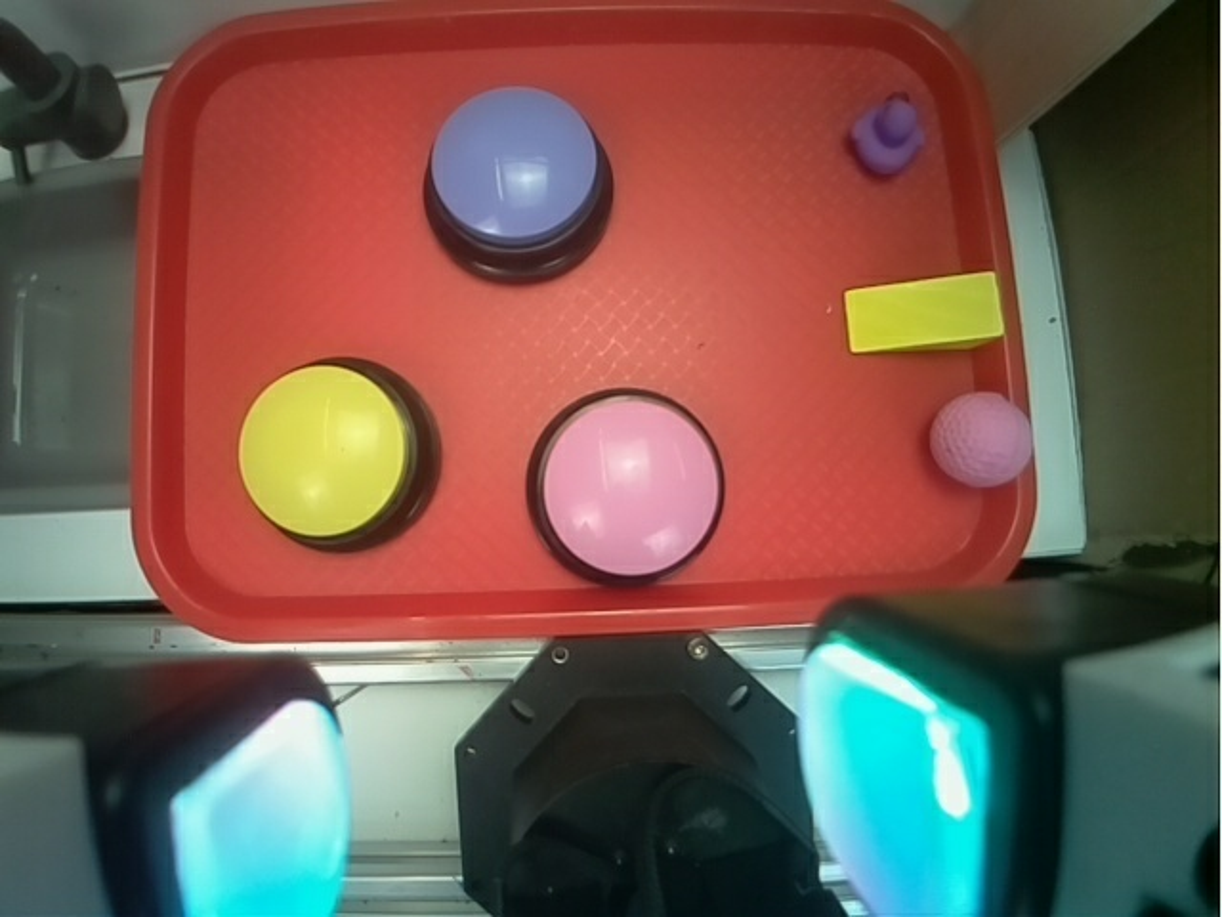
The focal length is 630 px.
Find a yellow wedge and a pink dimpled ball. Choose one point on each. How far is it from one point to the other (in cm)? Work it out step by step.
Yellow wedge: pixel (925, 312), depth: about 28.6 cm
Pink dimpled ball: pixel (978, 440), depth: about 27.0 cm
Gap across the image: about 6.2 cm
Depth gap = 28.6 - 27.0 = 1.6 cm
Straight-line distance = sqrt(gap across the image^2 + depth gap^2) = sqrt(6.2^2 + 1.6^2) = 6.4 cm
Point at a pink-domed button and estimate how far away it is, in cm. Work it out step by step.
Location: (627, 484)
Opposite edges: (527, 489), (722, 489)
Size in pixels = 722 - 527 = 195 px
Real size: about 8.3 cm
Distance = focal length * real size / size in pixels = 630 * 8.3 / 195 = 26.8 cm
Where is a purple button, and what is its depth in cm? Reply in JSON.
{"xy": [516, 178], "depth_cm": 27.0}
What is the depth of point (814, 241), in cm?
30.4
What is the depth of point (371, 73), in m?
0.303
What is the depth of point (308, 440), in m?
0.256
